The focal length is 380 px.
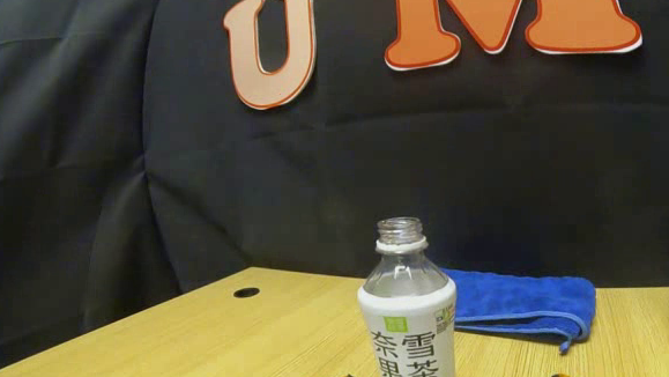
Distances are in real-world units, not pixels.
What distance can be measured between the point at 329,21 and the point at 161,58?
0.679 metres

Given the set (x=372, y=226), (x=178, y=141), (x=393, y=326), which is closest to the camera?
(x=393, y=326)

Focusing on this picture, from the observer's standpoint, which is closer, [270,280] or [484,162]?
[484,162]

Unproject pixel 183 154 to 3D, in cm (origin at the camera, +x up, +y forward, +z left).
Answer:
(10.1, 87.3, 38.6)

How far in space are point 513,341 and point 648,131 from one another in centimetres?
31.4

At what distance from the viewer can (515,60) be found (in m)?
0.384

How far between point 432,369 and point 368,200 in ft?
1.339

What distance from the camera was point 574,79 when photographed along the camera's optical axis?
1.124 ft

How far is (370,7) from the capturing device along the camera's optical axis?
503 mm

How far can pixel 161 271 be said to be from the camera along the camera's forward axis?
914 millimetres

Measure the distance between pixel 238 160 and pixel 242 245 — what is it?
21.2cm

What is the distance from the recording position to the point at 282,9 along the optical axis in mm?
627

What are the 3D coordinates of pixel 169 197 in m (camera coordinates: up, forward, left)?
(-0.013, 0.923, 0.449)

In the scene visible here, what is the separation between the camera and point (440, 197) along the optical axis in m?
0.492

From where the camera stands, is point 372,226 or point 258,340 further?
point 372,226

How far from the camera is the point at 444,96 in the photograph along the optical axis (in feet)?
1.494

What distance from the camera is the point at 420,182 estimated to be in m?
0.506

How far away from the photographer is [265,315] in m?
0.553

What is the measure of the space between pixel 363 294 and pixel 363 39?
456 mm

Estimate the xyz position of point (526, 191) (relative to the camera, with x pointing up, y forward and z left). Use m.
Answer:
(-0.001, 0.414, -0.235)

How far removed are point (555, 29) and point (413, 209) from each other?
0.340 m

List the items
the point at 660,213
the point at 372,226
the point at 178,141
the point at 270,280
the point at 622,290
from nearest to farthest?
the point at 660,213, the point at 622,290, the point at 372,226, the point at 270,280, the point at 178,141

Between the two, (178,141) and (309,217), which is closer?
(309,217)
